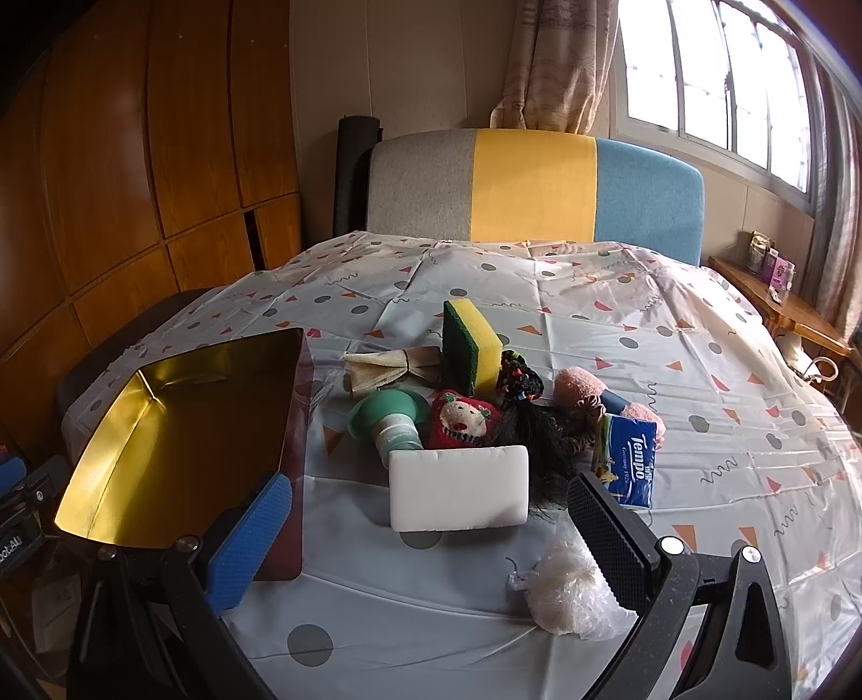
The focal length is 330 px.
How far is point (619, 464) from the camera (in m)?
0.220
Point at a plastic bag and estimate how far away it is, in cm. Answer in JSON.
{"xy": [567, 592], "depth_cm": 14.7}
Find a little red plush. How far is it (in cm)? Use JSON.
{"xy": [462, 421], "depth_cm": 25.9}
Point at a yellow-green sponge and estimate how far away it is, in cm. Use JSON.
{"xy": [471, 343], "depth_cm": 29.6}
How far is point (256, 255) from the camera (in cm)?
119.0
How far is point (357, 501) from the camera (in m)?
0.242
